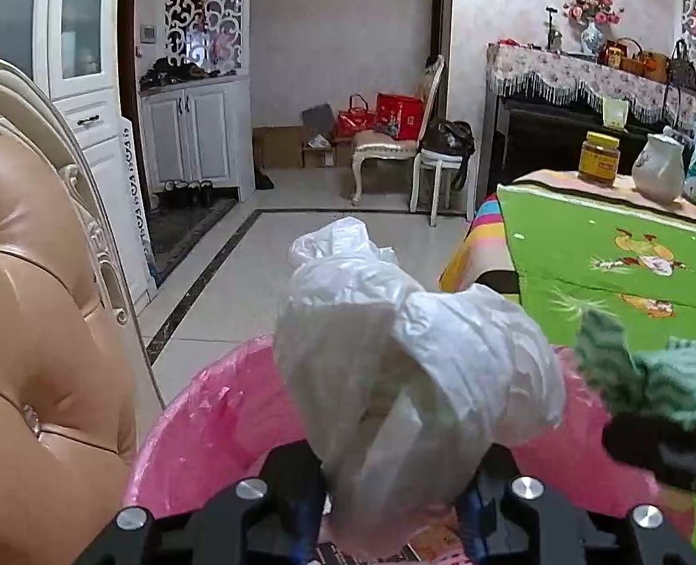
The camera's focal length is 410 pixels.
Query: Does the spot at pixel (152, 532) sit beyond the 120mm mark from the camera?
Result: No
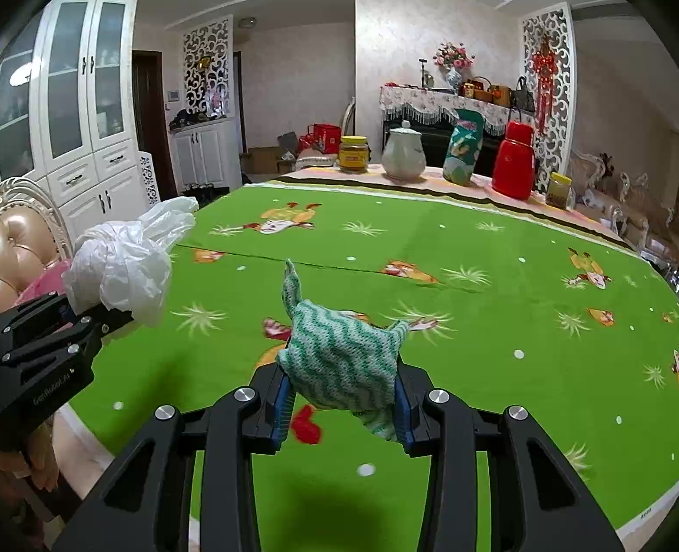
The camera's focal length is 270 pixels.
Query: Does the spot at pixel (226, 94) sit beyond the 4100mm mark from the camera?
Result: No
